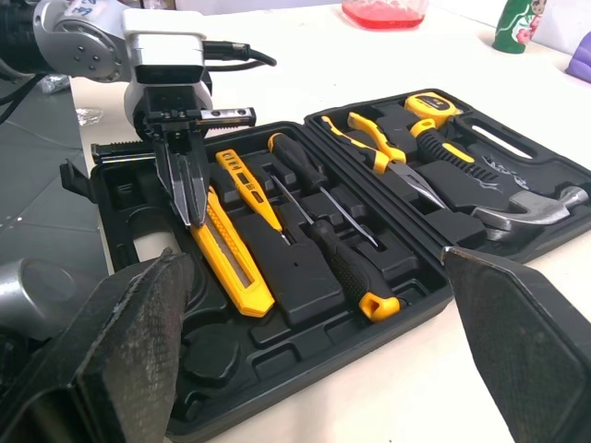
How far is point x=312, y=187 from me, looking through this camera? I'd say 29.3 centimeters.
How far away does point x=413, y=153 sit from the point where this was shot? Maybe 34.1 centimeters.
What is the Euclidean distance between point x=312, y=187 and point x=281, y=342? They're about 13.3 centimeters apart.
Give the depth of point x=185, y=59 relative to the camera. Looks like 21.6 centimeters.
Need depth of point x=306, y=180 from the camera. Around 29.8 centimeters.
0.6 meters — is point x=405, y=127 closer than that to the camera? yes
